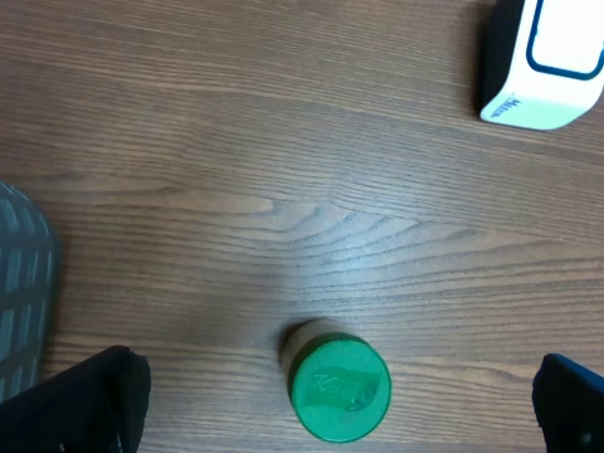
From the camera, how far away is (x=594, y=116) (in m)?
0.393

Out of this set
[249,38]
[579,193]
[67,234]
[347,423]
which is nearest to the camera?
[347,423]

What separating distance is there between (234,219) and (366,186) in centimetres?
11.7

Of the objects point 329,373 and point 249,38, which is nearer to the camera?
point 329,373

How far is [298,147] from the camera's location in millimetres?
353

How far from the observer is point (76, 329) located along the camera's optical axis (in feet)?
1.056

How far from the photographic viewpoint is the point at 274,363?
1.106 feet

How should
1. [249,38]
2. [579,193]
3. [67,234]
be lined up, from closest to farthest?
[67,234], [249,38], [579,193]

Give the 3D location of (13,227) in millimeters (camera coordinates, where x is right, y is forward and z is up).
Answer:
(-162, 243, 0)

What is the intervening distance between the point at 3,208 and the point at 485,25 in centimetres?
41.8

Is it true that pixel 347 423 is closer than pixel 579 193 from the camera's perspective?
Yes

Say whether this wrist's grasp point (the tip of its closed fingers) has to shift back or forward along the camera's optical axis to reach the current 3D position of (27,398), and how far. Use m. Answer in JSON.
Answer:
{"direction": "back", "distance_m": 0.024}

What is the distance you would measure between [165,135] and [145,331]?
0.157 m

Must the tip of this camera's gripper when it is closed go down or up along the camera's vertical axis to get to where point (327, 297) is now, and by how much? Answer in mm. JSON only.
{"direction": "down", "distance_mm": 26}

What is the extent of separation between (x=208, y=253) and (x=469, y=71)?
0.295m

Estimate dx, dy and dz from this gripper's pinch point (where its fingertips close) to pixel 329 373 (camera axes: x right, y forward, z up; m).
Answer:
(0.010, 0.163, -0.059)

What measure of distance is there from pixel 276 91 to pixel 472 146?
18.8cm

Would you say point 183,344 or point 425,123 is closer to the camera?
point 183,344

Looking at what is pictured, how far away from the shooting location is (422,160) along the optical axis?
366mm

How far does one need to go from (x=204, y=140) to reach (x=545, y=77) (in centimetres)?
28.5

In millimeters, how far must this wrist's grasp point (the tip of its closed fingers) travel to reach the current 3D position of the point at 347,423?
187

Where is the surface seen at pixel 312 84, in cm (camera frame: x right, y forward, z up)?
(1.0, 35.9, 12.4)

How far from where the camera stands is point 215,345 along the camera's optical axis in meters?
0.333

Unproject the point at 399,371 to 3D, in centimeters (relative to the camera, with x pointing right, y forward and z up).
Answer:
(8.5, 34.9, -12.7)

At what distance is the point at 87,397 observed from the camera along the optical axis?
81 mm

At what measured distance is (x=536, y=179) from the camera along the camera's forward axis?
0.379 m

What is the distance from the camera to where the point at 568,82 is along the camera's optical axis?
320 millimetres
